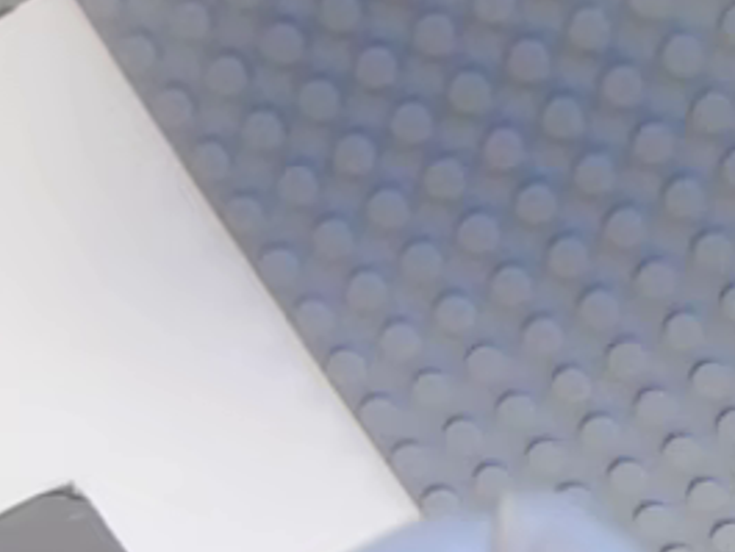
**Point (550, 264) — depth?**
Looking through the camera, point (550, 264) is about 189 mm away.

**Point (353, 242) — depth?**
Looking through the camera, point (353, 242) is about 192 mm away.

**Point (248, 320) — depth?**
Looking through the camera, point (248, 320) is about 200 mm away.

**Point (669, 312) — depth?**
Looking through the camera, point (669, 312) is about 191 mm away.

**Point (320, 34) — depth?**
Looking through the camera, point (320, 34) is about 180 mm away.

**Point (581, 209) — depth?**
Looking through the camera, point (581, 209) is about 186 mm away.

